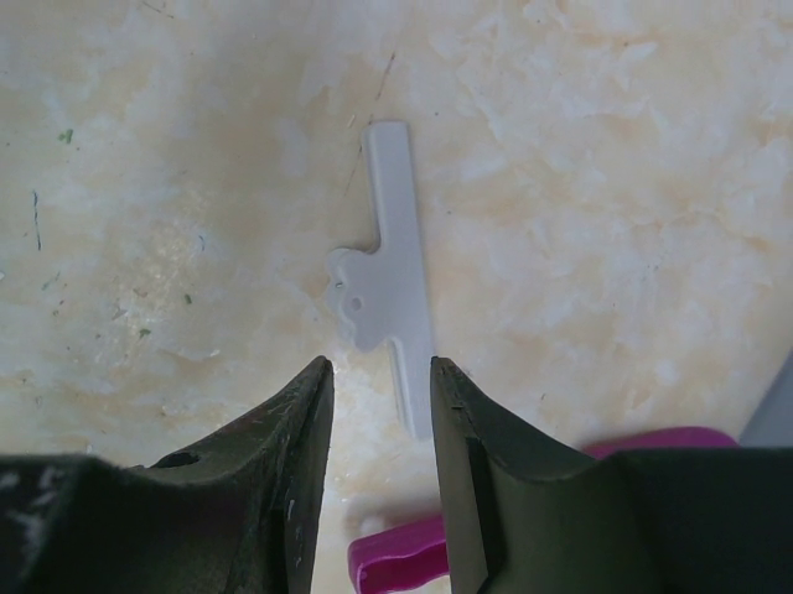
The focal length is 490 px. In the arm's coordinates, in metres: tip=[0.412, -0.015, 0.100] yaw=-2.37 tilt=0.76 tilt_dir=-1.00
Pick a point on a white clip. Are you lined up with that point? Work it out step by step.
White clip: at (390, 285)
Spot straight below the gripper: (359, 328)
Gap right in the picture ≈ 0.016 m
Gap up in the picture ≈ 0.018 m
Picture right, in the arm's axes = (cos(yaw), sin(yaw)) = (cos(-2.37), sin(-2.37)) = (-0.717, -0.697)
Picture up, in the arm's axes = (-sin(yaw), cos(yaw)) = (0.697, -0.717)
Move = gap right × picture right + gap up × picture up = 0.016 × (-0.717, -0.697) + 0.018 × (0.697, -0.717) = (0.001, -0.024) m
Goal = tip + move = (0.412, -0.015) + (0.001, -0.024) = (0.413, -0.039) m
Length of the move = √(0.001² + (-0.024)²) = 0.024 m
Lined up (within 0.02 m)? 0.024 ≥ 0.02, so no
